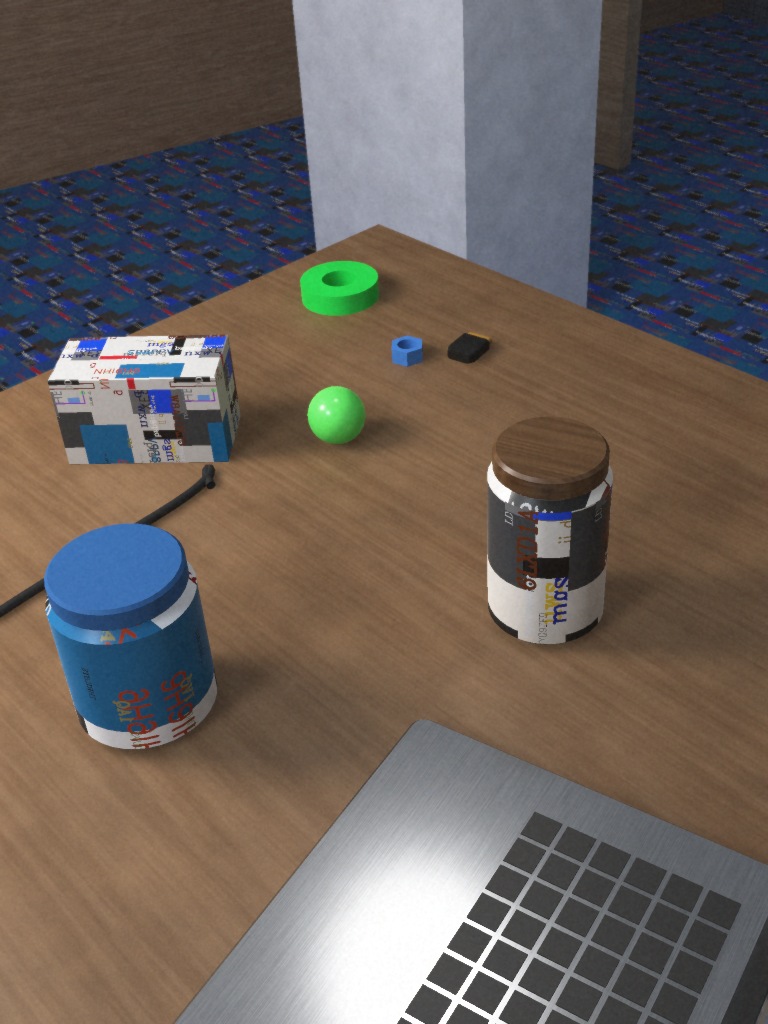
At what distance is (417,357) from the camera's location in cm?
102.5

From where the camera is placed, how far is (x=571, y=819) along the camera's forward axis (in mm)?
632

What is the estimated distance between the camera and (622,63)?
294.8 cm

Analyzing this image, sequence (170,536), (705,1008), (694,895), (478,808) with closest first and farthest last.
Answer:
(705,1008) → (694,895) → (478,808) → (170,536)

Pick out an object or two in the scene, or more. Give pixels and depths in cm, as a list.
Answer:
- ball (336, 415): 90.9 cm
- jar (548, 529): 69.0 cm

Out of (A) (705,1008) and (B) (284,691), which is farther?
(B) (284,691)

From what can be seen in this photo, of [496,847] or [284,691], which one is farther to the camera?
[284,691]

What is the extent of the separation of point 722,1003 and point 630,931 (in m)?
0.051

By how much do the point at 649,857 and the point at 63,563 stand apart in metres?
0.348

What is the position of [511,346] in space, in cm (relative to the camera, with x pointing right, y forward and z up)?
(10.9, 104.3, 14.2)

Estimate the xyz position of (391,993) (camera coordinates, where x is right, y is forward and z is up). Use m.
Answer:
(0.003, 0.560, -0.222)

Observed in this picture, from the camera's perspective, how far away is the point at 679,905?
1.927 feet

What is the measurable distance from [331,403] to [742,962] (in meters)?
0.497

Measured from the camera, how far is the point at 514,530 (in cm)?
70.0

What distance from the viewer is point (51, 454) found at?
0.950 m

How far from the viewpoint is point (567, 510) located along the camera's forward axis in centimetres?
68.3

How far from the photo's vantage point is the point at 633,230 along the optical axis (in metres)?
2.830

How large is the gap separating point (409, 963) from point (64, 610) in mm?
253
